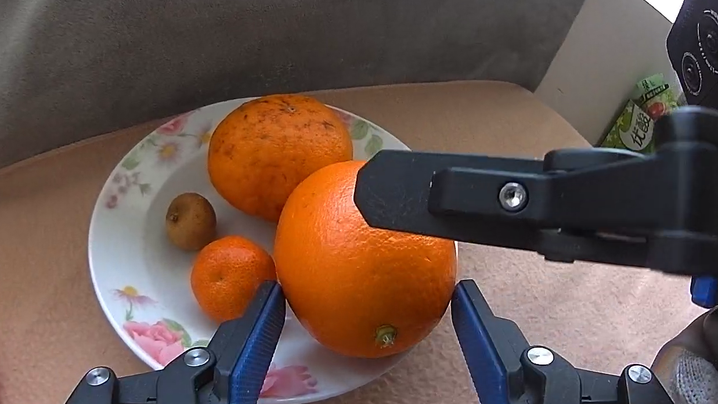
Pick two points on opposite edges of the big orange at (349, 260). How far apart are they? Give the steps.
Real size: about 6.2 cm
Edge pixels: (285, 204), (429, 330)
Size in pixels = sqrt((429 - 285)^2 + (330 - 204)^2) = 191 px
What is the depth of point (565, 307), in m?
0.184
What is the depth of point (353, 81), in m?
0.267
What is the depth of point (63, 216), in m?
0.154
